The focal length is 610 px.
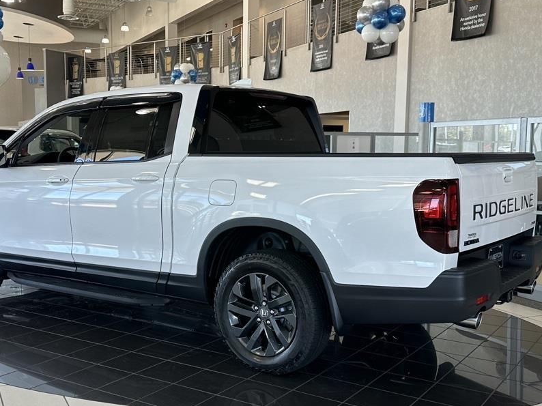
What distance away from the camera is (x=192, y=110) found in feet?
12.5

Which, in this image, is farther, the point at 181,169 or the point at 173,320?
the point at 173,320

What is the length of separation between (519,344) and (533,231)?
867 millimetres

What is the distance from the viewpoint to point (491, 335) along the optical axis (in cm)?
450

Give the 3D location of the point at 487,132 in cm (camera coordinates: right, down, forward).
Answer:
(255, -83, 736)

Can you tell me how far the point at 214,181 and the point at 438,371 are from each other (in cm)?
177

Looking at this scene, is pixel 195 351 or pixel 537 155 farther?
pixel 537 155

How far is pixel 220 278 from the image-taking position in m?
3.63

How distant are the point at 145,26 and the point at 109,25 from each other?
5.69 meters

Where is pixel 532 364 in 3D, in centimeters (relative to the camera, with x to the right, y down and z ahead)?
(163, 100, 388)

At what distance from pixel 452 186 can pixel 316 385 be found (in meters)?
1.37

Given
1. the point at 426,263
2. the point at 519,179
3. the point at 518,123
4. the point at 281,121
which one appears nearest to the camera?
the point at 426,263

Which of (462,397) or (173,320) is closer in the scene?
(462,397)

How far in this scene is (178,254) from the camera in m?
3.72

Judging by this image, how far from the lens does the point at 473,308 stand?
2972 millimetres

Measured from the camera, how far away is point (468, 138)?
7.57 metres

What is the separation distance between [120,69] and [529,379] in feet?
70.2

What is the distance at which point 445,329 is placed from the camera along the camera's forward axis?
463cm

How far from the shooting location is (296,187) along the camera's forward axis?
10.6ft

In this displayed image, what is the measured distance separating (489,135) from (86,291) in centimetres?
511

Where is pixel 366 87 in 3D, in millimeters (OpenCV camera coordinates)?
(1914, -2309, 12409)

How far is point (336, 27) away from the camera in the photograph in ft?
43.9

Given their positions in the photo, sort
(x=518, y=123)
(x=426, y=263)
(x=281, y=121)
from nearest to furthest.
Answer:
1. (x=426, y=263)
2. (x=281, y=121)
3. (x=518, y=123)
